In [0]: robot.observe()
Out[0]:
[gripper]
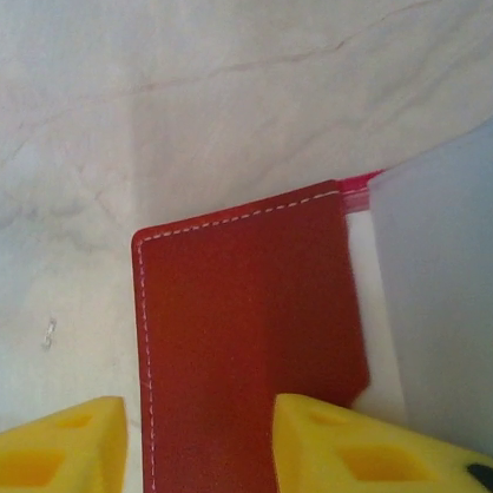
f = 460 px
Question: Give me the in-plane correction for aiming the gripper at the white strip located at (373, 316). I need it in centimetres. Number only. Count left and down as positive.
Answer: (-3.5, -1.9)

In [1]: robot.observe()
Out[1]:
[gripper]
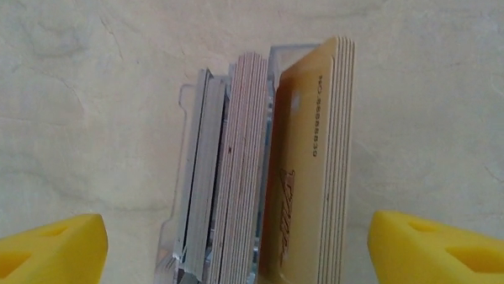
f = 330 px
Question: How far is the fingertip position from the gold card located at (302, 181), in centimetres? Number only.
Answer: 2.8

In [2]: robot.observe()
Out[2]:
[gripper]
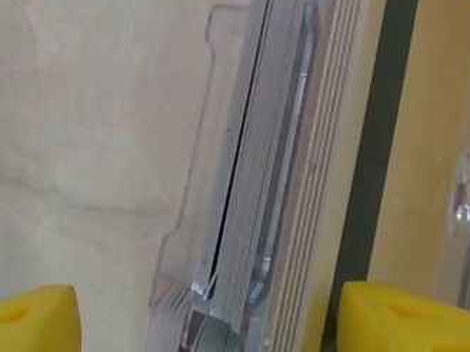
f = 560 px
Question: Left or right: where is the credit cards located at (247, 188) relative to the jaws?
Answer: right

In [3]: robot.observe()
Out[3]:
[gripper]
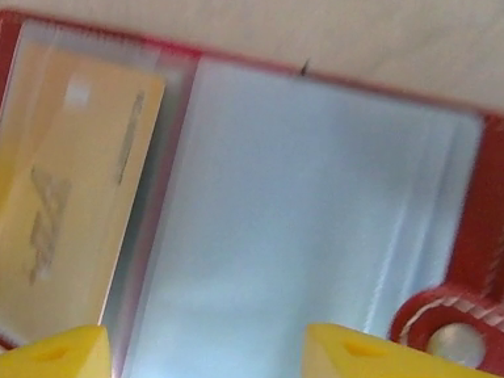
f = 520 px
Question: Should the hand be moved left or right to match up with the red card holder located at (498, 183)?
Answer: right

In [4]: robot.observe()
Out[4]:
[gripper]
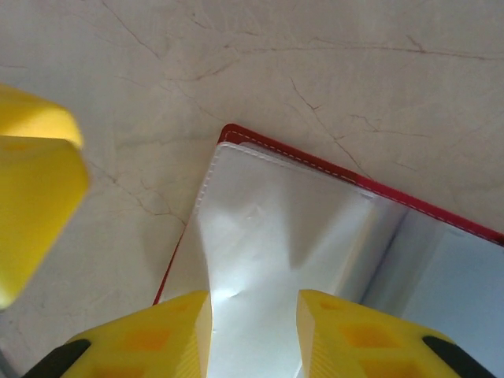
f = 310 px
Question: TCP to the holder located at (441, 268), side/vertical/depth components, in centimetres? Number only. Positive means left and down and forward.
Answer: (-6.2, -0.5, 1.1)

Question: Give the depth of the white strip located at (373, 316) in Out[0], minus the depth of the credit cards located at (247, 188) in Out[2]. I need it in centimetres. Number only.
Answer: -5.0

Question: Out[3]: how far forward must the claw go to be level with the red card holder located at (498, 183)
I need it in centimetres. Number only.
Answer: 3.3

